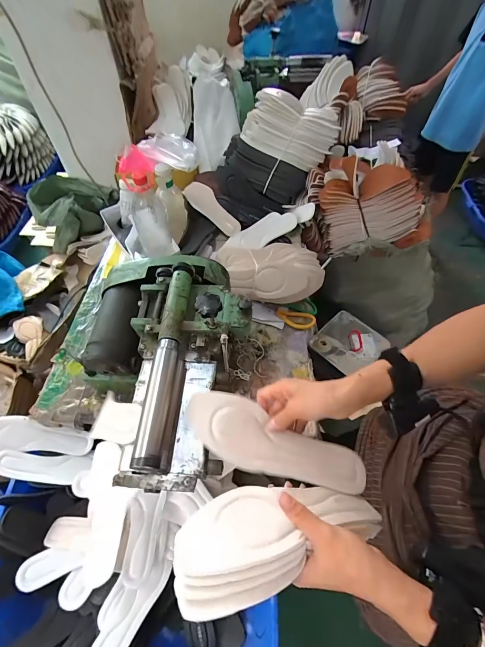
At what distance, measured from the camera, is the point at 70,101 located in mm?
1208

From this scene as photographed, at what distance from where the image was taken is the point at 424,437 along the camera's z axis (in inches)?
16.39

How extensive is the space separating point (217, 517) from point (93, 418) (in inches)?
17.64

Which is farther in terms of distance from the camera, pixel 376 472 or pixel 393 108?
pixel 393 108

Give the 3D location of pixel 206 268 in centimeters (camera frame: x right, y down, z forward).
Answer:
(-6.8, -10.6, 58.9)

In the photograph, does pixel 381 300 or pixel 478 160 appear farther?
pixel 478 160

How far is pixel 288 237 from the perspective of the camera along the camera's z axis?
3.156 ft

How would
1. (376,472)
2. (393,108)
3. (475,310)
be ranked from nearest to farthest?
(475,310) → (376,472) → (393,108)

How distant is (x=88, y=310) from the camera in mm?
830

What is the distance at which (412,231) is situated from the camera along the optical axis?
894 millimetres

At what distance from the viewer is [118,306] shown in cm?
57.1

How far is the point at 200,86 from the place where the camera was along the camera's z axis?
1.020 metres

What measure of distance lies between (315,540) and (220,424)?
16.9 centimetres

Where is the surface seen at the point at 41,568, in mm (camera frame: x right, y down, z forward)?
(-400, 487, 616)

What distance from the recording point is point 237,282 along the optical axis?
70.3 cm

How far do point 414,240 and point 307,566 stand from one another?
89.6 centimetres

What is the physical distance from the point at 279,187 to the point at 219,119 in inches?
14.01

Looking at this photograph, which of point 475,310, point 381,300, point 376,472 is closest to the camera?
point 475,310

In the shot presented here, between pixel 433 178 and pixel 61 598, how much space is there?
6.403 ft

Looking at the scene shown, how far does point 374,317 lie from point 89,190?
4.250 feet

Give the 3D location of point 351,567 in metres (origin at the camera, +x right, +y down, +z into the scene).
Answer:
(0.098, 0.219, 0.279)

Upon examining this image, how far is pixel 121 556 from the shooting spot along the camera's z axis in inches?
23.59
